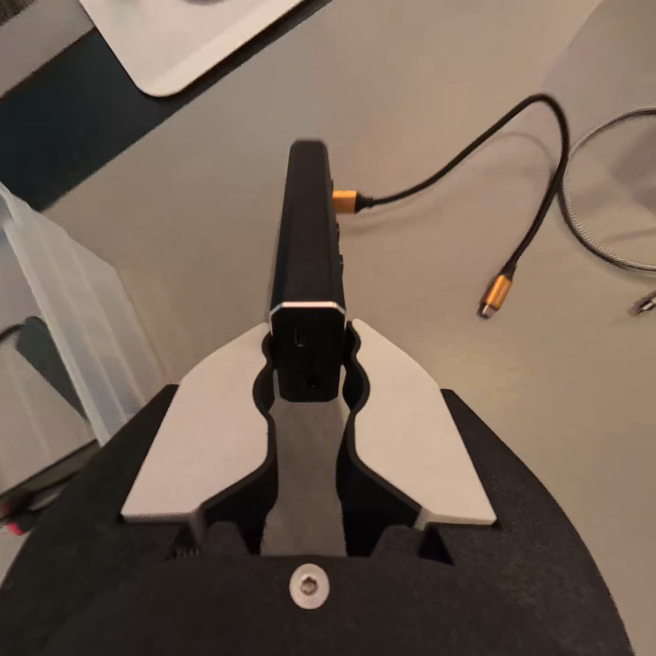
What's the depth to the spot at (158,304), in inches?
10.0 inches
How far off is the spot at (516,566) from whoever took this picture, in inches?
2.1 inches
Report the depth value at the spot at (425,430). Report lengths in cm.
8.0 centimeters
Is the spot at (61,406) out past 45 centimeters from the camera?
nope
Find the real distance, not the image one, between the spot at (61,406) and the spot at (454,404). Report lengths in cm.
28.7 centimeters
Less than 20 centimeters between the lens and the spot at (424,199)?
nope
